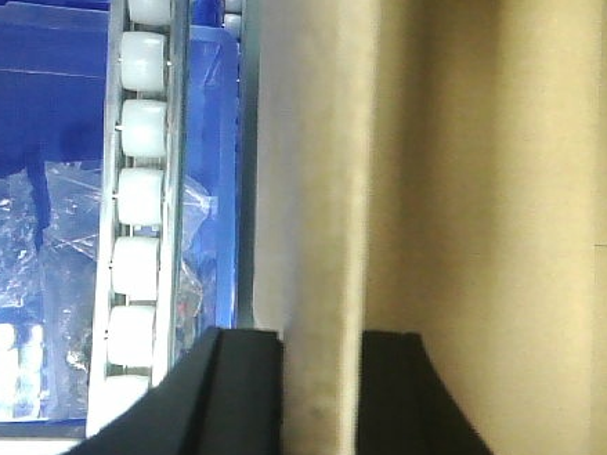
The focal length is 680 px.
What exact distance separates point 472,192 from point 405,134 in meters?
0.043

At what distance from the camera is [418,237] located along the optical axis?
1.107 ft

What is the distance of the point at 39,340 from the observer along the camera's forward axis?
2.713 feet

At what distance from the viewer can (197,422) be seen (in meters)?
0.089

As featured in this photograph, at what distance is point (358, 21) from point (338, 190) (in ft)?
0.067

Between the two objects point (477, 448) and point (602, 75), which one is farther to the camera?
point (602, 75)

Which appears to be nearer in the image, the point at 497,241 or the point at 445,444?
the point at 445,444

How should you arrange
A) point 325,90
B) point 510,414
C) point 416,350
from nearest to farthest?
point 325,90, point 416,350, point 510,414

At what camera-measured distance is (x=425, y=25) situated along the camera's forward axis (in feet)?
1.107

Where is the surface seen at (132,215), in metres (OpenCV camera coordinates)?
(-0.089, -0.007, 0.357)

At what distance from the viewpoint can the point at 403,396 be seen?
3.80 inches

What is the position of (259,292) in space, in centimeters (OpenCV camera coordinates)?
(-1.3, 1.9, 19.9)

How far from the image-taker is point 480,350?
1.025 feet

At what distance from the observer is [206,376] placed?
10.0 centimetres

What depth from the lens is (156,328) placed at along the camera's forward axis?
1.165 ft

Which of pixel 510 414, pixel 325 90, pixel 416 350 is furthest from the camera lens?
pixel 510 414

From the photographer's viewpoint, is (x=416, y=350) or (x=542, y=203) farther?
(x=542, y=203)

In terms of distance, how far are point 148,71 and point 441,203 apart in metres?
0.168

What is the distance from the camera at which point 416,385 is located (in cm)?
10.0

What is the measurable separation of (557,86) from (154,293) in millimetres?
227

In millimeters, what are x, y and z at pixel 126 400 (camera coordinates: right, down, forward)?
(-90, 88, 349)

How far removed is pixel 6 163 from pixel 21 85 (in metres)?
0.097

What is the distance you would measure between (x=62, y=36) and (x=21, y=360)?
384mm
